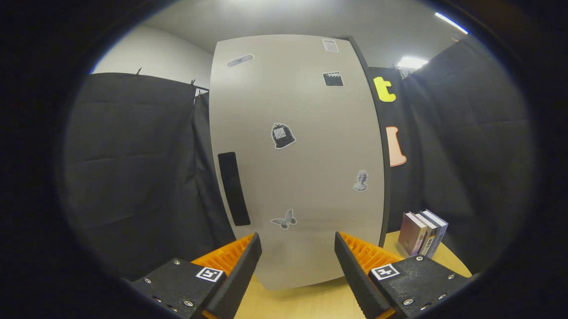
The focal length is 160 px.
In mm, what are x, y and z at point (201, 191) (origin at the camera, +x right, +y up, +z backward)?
(-562, -236, -973)

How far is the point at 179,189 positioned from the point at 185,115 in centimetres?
63.3

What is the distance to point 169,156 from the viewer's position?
87.4 cm

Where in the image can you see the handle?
[233,188]

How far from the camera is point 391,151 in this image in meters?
0.883

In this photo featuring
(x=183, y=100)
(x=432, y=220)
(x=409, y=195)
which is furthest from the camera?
(x=183, y=100)

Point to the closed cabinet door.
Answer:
[305,146]

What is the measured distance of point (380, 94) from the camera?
934 mm

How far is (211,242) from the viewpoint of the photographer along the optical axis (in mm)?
910

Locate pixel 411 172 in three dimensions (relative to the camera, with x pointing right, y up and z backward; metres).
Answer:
(0.847, -0.086, -0.829)

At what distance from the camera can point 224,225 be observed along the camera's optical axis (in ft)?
3.169

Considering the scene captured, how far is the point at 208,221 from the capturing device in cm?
95.9

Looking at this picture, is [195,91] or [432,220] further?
[195,91]

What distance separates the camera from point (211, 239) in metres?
0.923

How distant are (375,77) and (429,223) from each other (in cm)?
119.2

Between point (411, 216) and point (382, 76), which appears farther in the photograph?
point (382, 76)

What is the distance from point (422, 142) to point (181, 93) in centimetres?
185.8

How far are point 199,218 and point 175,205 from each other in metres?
0.198

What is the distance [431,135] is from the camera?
723mm
